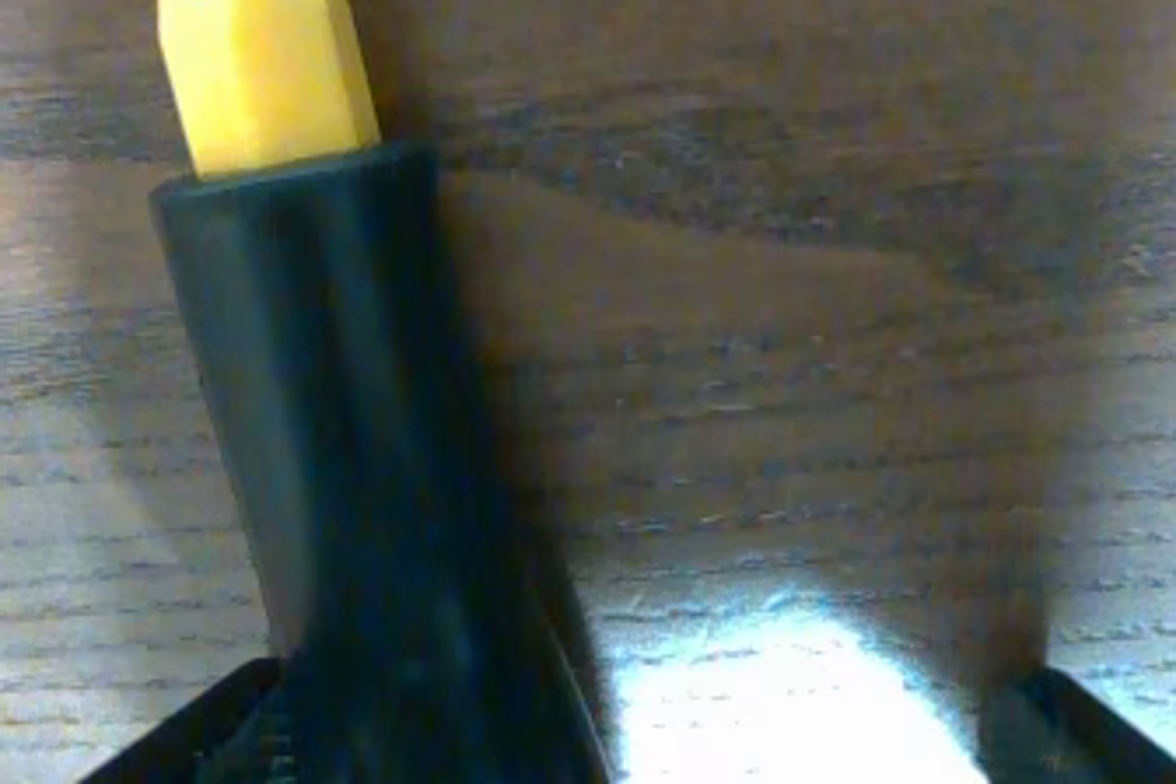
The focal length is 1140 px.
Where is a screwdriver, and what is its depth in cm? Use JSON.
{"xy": [446, 736], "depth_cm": 7.7}
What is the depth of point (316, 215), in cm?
6.9
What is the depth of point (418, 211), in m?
0.07
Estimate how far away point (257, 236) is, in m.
0.07
